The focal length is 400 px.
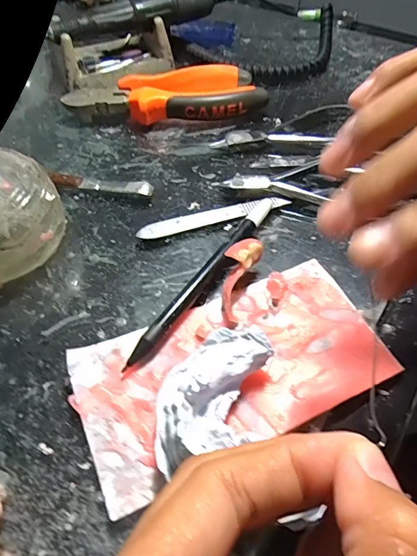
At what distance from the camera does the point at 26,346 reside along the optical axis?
20.4cm

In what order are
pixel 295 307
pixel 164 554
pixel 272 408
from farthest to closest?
pixel 295 307
pixel 272 408
pixel 164 554

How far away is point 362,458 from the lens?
92mm

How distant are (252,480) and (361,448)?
27mm

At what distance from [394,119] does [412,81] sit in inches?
0.56

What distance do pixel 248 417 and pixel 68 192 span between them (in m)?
0.19

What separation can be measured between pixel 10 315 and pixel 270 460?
172 millimetres

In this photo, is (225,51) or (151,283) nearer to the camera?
(151,283)

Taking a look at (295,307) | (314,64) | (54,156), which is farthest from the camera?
(314,64)

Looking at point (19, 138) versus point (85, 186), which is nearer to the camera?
point (85, 186)

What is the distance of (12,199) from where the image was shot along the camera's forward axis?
0.20m

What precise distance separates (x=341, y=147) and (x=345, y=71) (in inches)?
11.87

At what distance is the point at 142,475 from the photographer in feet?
0.54

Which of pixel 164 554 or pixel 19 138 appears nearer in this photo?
pixel 164 554

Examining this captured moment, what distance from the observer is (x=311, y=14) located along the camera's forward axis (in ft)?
1.28

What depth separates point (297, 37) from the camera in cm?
42.3

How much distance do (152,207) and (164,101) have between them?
0.10 m

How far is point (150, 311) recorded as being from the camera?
21.4 cm

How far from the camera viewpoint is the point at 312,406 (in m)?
0.18

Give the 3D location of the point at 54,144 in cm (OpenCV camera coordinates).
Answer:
(-12.0, -10.4, 30.9)

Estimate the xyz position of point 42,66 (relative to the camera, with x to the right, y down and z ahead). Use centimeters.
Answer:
(-18.1, -23.0, 43.2)

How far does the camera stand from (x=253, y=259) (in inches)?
8.49

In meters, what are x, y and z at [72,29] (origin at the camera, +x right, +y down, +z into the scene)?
(-0.114, -0.209, 0.334)
